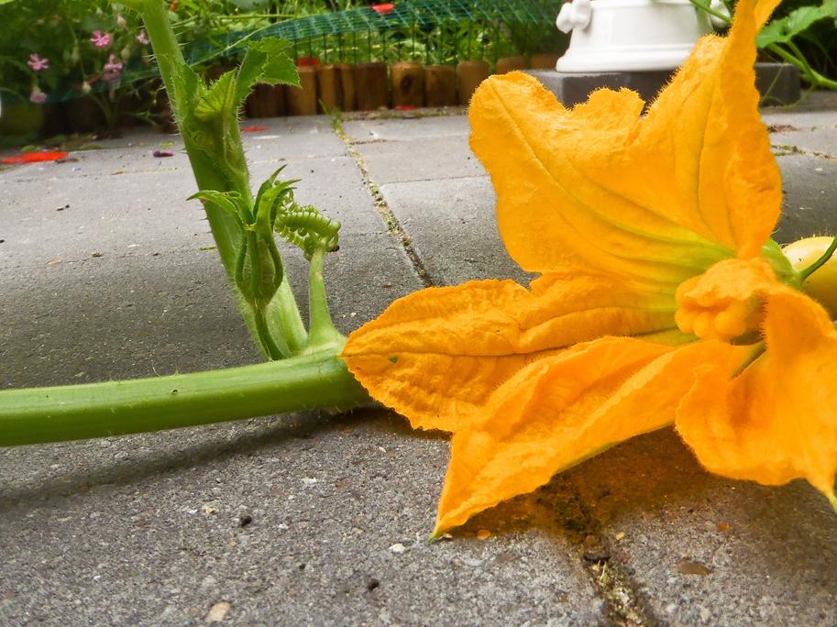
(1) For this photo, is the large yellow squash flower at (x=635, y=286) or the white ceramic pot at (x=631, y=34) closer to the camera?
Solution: the large yellow squash flower
